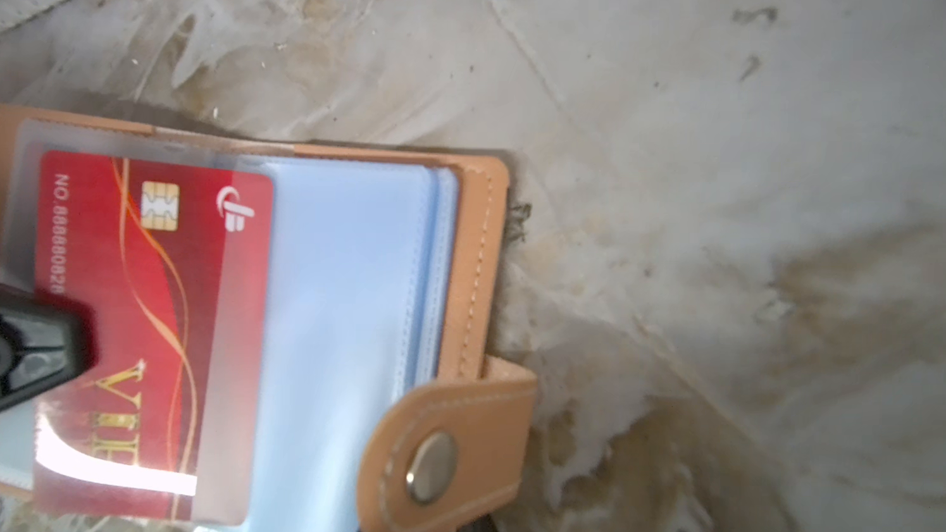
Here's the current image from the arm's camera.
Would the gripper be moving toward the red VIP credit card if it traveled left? yes
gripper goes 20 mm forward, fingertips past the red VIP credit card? no
